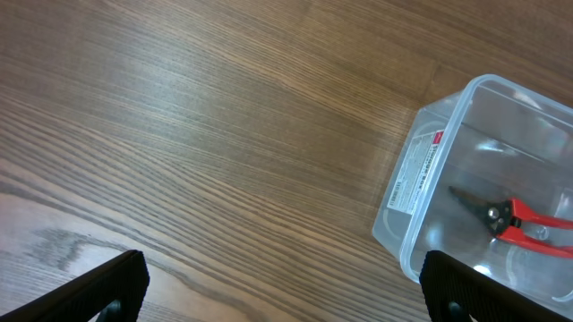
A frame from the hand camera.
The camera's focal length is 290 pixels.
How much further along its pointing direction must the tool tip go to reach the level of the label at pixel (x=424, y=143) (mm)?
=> 174
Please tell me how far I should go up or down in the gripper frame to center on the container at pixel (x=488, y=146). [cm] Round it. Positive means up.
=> -6
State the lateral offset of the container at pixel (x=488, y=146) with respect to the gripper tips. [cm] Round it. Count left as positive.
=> -24
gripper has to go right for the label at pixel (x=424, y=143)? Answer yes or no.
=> yes
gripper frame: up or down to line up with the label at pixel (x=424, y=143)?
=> down
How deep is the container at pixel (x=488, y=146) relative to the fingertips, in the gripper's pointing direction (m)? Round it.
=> 0.25
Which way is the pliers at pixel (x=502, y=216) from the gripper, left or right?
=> right
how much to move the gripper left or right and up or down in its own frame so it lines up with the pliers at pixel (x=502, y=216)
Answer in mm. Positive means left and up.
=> -246, -127
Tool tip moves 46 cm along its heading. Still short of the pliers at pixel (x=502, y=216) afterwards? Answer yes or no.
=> no
